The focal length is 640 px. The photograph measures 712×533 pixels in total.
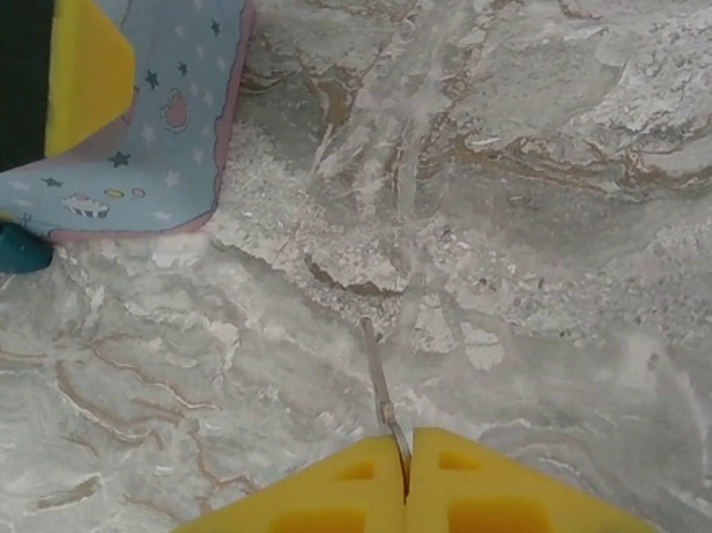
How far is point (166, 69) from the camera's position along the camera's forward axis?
20.8 centimetres

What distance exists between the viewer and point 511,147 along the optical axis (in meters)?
0.222

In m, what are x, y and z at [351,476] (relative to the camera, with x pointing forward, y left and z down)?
(0.082, 0.000, 0.026)

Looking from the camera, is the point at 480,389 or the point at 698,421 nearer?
the point at 698,421

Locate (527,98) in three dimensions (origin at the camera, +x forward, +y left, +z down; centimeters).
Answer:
(22.8, -6.3, -6.2)

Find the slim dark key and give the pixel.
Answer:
[382, 397]

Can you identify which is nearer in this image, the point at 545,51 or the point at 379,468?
the point at 379,468

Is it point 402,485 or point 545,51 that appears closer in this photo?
point 402,485

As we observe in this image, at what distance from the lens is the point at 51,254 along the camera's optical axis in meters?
0.272

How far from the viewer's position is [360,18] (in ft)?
0.884

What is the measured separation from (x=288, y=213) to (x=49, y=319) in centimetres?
10.6

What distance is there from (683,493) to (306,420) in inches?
4.40

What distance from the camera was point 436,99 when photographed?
241 mm

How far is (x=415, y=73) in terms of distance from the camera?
249 mm

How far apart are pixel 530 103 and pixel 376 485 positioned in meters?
0.183

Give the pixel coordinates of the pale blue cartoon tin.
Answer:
[143, 80]

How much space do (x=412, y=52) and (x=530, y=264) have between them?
105mm

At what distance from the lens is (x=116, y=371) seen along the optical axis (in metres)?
0.241

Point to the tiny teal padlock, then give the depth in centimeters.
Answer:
(4, 247), 25.2 centimeters

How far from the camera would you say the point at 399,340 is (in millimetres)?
209
